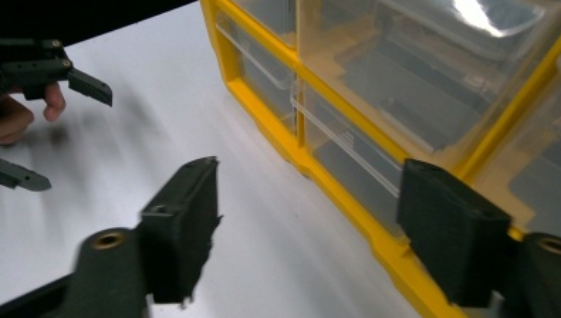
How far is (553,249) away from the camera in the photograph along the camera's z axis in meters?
0.06

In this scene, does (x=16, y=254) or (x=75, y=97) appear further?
(x=75, y=97)

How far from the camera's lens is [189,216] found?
0.07 m

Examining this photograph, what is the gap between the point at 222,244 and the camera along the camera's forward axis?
0.26 meters

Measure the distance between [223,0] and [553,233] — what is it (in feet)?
0.84

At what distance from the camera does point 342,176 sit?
0.786ft

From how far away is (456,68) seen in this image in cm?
11.3

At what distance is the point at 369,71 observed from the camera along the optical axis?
15.1 centimetres

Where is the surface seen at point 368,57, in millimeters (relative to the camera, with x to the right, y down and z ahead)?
(43, -49, 149)

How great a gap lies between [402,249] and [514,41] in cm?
16.1

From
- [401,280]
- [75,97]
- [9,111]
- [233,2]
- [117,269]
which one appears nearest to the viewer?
[117,269]

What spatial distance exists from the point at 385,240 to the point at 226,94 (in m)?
0.24

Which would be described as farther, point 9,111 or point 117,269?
point 9,111

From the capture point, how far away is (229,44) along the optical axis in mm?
302

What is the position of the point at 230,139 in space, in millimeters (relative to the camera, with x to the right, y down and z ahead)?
(-52, -20, 321)

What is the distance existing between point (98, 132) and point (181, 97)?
0.322 ft

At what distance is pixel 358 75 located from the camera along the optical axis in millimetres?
158

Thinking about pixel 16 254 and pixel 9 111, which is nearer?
pixel 16 254

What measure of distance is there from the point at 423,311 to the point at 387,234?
0.179 ft

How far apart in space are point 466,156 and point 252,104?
0.723ft

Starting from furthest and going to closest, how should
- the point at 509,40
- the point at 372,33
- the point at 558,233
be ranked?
the point at 372,33 → the point at 558,233 → the point at 509,40

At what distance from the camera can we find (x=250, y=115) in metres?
0.32

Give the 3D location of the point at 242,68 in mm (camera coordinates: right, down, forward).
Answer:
(-40, -94, 319)
